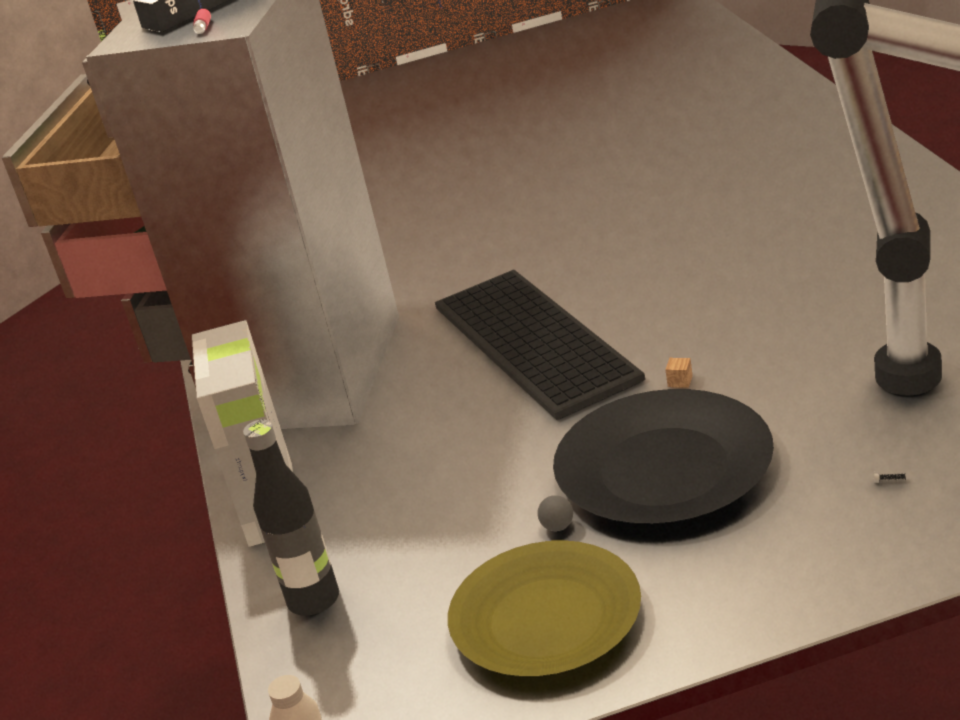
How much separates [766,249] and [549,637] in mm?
797

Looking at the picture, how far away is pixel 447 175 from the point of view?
8.156 ft

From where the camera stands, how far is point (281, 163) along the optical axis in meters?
1.712

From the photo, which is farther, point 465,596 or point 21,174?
point 21,174

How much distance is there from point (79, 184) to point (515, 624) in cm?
75.2

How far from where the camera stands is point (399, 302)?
84.77 inches

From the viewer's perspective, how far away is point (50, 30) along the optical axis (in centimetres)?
387.1

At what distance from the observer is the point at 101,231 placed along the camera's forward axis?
6.360 ft

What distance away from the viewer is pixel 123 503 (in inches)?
122.26

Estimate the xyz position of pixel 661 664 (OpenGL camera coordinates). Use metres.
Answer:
(0.178, -0.298, -1.451)

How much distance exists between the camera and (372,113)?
2776 millimetres

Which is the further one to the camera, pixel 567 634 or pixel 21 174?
pixel 21 174

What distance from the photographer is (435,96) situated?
2788 mm

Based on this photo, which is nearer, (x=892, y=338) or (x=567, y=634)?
(x=567, y=634)

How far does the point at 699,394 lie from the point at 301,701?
660 mm

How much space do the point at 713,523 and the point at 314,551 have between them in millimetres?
432

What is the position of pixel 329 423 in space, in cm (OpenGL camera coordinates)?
(-19.4, -8.2, -191.2)
